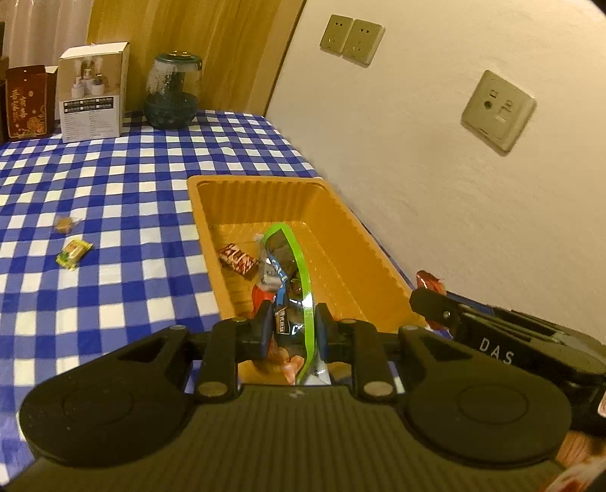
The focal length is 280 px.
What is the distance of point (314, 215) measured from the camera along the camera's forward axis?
16.81 inches

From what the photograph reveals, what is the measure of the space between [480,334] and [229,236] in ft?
1.049

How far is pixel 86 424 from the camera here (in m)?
0.038

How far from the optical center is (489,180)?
29.5cm

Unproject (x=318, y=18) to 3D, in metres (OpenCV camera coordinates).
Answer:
(0.055, -0.513, 0.510)

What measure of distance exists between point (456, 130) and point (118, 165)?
530 millimetres

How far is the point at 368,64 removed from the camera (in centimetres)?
42.7

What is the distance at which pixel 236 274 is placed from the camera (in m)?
0.329

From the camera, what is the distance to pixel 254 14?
51.5 cm

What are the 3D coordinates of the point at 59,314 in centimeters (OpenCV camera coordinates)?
(-24.3, 7.8, 20.8)

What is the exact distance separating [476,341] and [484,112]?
12.32 inches

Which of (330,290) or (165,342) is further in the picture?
(330,290)

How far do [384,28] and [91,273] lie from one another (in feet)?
1.889

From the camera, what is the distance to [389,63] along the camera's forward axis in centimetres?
39.2

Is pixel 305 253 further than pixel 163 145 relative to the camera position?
No

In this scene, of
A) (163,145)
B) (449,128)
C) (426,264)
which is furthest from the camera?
(163,145)

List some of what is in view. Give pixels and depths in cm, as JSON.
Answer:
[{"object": "green-edged packet", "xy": [294, 280], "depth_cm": 15.4}, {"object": "orange tray", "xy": [341, 242], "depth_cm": 38.5}]

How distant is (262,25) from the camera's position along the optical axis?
0.545 meters
